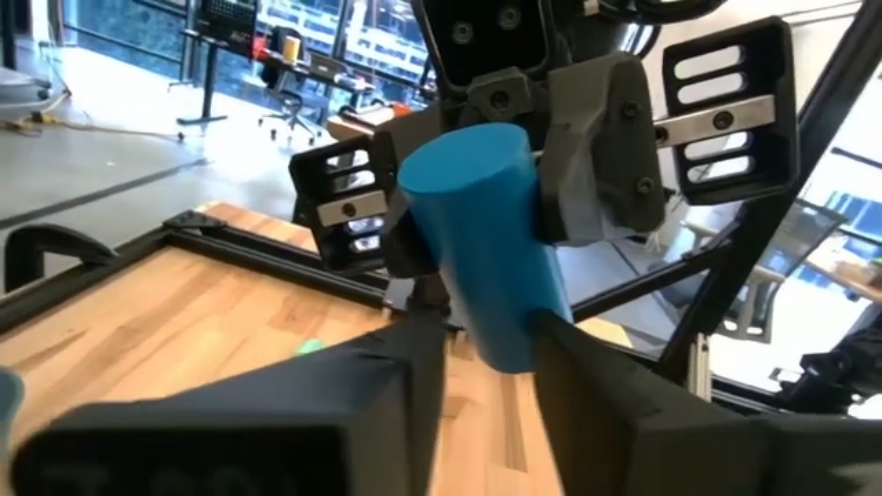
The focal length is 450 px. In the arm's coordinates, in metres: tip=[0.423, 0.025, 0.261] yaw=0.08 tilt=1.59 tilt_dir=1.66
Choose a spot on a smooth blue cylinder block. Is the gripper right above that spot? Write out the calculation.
Smooth blue cylinder block: at (466, 178)
Spot straight below the gripper: (486, 330)
Gap right in the picture ≈ -0.017 m
Gap up in the picture ≈ -0.008 m (as if seen from straight overhead; perspective puts the point's pixel above the landing spot)
Picture right, in the arm's axes = (cos(yaw), sin(yaw)) = (cos(0.08), sin(0.08)) = (0.997, 0.080)
Picture up, in the arm's axes = (-sin(yaw), cos(yaw)) = (-0.080, 0.997)
Move = gap right × picture right + gap up × picture up = -0.017 × (0.997, 0.080) + (-0.008) × (-0.080, 0.997) = (-0.016, -0.009) m
Goal = tip + move = (0.423, 0.025) + (-0.016, -0.009) = (0.407, 0.016) m
Length of the move = √((-0.016)² + (-0.009)²) = 0.018 m
Lined up (within 0.02 m)? 0.018 < 0.02, so yes
